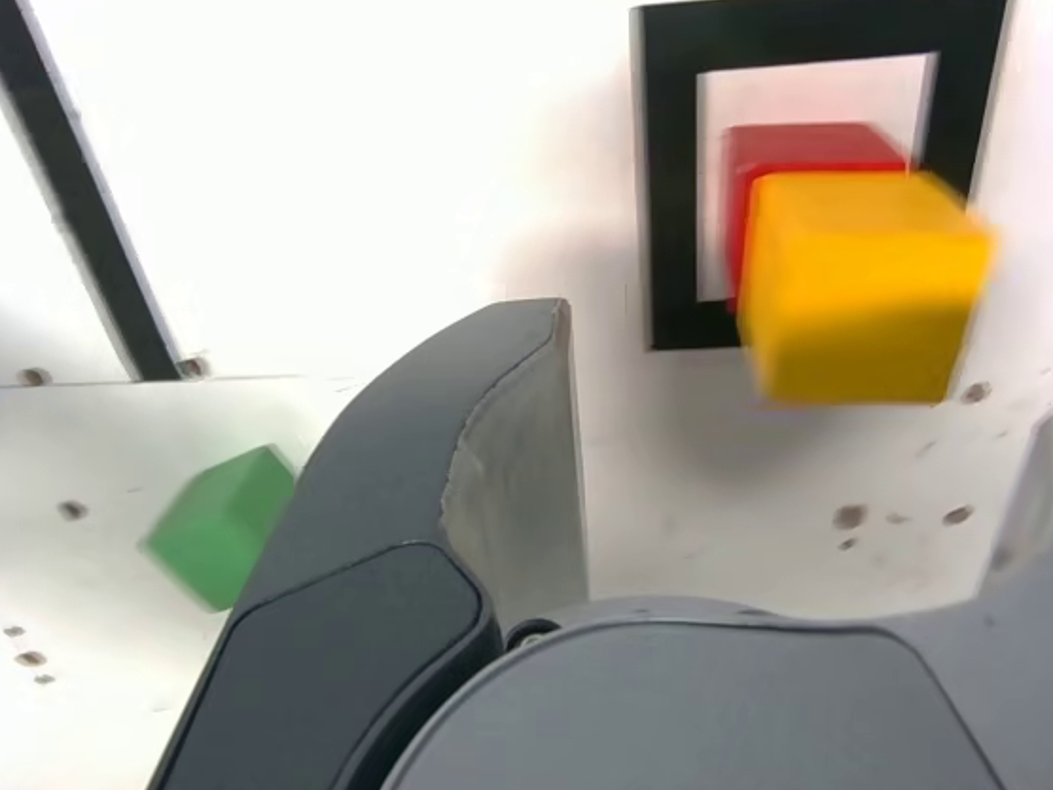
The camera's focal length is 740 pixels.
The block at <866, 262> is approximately 51 mm in width.
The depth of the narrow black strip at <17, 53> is 214 mm.
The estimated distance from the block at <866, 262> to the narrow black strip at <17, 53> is 240 mm.
